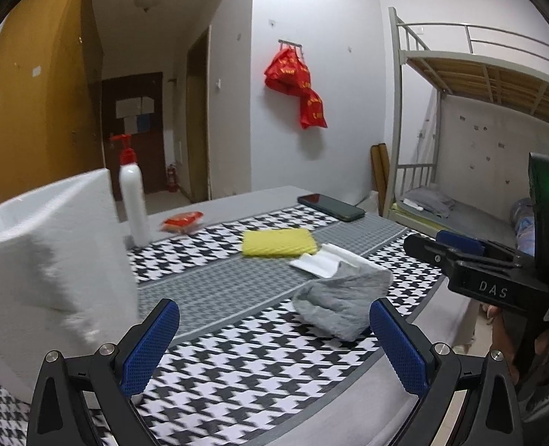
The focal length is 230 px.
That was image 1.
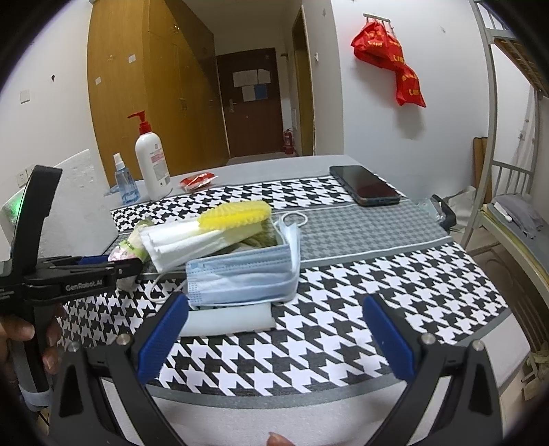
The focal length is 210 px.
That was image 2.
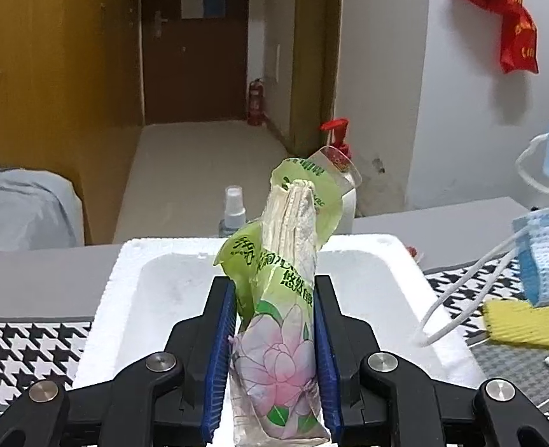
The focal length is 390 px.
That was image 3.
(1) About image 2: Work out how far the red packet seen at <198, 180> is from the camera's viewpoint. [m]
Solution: 0.397
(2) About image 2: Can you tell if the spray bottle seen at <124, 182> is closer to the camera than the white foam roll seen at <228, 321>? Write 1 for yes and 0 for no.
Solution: 0
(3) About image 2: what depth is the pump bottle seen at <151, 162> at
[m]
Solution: 0.354
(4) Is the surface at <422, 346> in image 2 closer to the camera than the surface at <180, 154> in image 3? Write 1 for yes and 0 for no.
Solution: 1
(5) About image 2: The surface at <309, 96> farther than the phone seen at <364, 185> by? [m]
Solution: 1.886
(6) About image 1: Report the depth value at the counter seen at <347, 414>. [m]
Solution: 0.125
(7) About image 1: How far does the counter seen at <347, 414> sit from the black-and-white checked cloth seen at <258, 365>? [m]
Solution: 0.090
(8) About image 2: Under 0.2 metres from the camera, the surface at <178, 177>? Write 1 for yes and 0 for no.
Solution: 0
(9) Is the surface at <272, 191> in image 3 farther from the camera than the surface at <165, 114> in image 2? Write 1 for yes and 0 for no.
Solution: 0
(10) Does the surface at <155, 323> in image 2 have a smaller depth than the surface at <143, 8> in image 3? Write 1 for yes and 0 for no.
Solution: 1
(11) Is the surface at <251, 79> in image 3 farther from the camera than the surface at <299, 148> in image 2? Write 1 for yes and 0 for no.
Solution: 1
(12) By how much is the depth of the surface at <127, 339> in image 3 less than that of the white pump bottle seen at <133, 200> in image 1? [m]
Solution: 0.153
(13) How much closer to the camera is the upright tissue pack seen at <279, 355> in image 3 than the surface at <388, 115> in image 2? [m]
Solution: 0.973
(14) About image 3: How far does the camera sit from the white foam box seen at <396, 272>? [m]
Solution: 0.219
